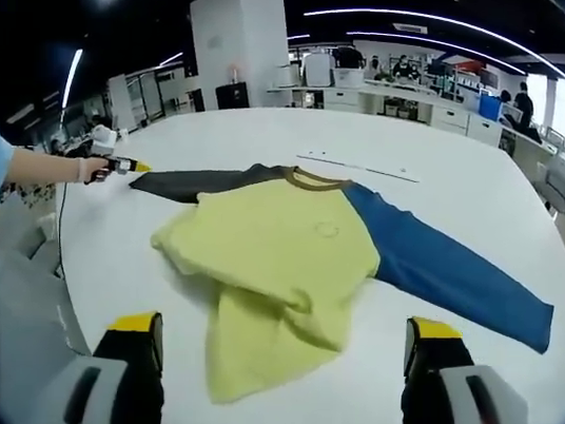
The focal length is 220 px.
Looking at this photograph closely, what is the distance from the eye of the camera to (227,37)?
216.7 centimetres

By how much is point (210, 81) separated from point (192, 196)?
9.964ft

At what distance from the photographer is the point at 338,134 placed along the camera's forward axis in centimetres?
67.8

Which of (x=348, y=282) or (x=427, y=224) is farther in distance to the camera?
(x=427, y=224)

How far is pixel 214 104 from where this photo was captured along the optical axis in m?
2.86

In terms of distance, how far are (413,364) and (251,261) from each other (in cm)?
23.1

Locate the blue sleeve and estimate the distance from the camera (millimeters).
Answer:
(448, 266), 226 millimeters

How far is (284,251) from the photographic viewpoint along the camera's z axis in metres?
0.28

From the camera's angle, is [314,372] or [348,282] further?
[348,282]

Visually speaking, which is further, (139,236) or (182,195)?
(182,195)

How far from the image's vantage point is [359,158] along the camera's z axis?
0.51m

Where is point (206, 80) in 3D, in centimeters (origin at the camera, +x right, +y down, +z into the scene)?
(-111.0, -192.3, 270.6)

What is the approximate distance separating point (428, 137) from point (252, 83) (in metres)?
2.42

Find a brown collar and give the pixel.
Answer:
[306,180]

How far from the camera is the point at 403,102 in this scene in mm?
3728

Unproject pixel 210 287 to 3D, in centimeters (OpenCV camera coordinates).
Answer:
(-8.7, 9.1, 24.7)

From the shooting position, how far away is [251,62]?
2.31 metres

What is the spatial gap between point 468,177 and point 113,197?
0.94m

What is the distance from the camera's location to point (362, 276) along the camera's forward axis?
0.22 metres
